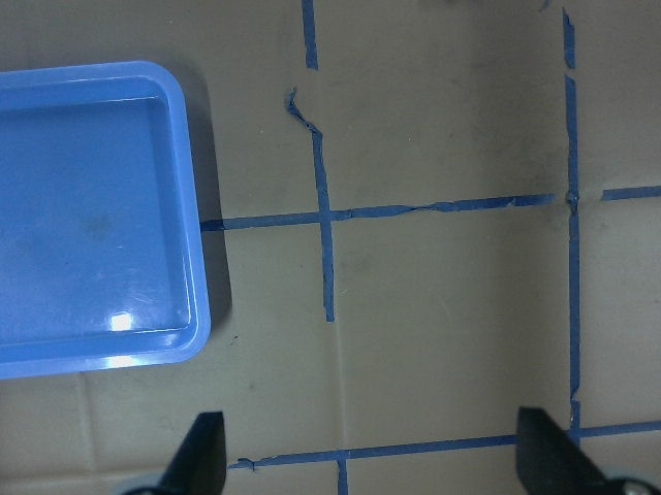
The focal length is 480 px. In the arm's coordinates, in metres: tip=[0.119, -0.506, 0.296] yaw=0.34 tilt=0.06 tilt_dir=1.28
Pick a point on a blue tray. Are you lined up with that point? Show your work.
Blue tray: pixel (104, 283)
Going straight down, the gripper lands at: (336, 293)
Gap right in the picture ≈ -0.216 m
Gap up in the picture ≈ 0.016 m
Picture right, in the arm's axes = (cos(yaw), sin(yaw)) = (cos(0.34), sin(0.34)) = (0.943, 0.333)
Picture up, in the arm's axes = (-sin(yaw), cos(yaw)) = (-0.333, 0.943)
Move = gap right × picture right + gap up × picture up = -0.216 × (0.943, 0.333) + 0.016 × (-0.333, 0.943) = (-0.209, -0.057) m
Goal = tip + move = (0.119, -0.506) + (-0.209, -0.057) = (-0.090, -0.563) m
Distance to move = √((-0.209)² + (-0.057)²) = 0.217 m
Lined up (within 0.02 m)? 0.217 ≥ 0.02, so no
